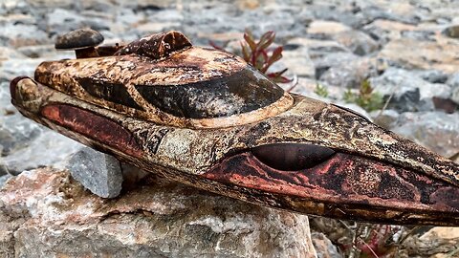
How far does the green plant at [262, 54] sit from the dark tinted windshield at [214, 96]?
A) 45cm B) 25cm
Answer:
B) 25cm
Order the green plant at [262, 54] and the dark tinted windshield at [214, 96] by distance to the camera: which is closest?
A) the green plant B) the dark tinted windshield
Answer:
B) the dark tinted windshield
